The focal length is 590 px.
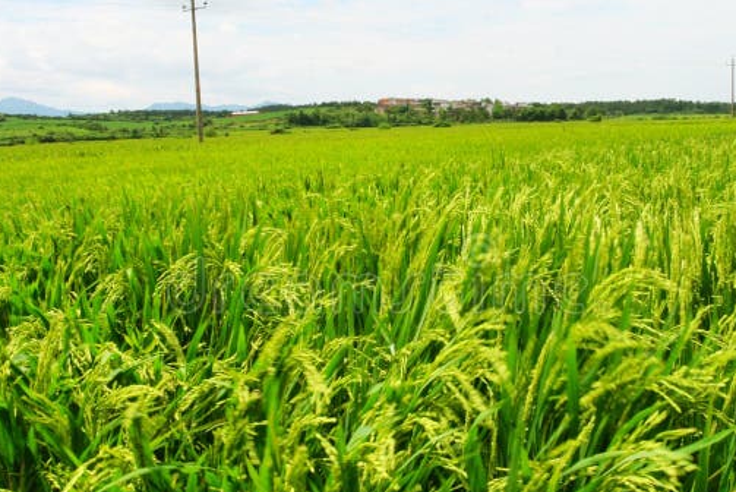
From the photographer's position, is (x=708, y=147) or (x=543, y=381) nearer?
(x=543, y=381)

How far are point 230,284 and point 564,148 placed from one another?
9.99m

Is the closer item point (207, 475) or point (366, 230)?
point (207, 475)

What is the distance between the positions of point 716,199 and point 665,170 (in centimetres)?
249

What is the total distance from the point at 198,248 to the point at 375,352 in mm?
1186

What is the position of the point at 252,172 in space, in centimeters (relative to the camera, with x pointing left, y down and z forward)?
(140, -89, 730)

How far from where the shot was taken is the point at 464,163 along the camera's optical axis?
24.7ft

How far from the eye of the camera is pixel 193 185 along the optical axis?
16.6 feet

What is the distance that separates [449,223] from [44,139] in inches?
2262

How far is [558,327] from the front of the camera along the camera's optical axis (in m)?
1.25

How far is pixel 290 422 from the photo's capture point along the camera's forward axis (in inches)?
45.8

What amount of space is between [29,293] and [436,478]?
1.67m

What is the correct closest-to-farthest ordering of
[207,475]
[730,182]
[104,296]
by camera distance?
[207,475], [104,296], [730,182]

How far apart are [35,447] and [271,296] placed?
0.66m

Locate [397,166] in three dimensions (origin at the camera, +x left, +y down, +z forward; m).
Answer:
(-0.38, -1.00, 7.51)

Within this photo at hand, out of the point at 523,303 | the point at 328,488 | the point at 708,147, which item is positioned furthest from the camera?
the point at 708,147

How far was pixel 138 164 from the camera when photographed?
39.6 ft

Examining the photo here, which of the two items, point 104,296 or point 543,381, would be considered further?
point 104,296

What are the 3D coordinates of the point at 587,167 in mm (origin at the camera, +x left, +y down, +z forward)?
(-2001, -707, 5323)

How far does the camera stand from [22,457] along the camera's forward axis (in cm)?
118

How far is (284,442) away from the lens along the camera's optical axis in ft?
2.69

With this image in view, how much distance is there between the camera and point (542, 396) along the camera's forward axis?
3.22 feet

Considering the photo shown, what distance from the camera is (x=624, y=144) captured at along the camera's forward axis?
41.0 feet
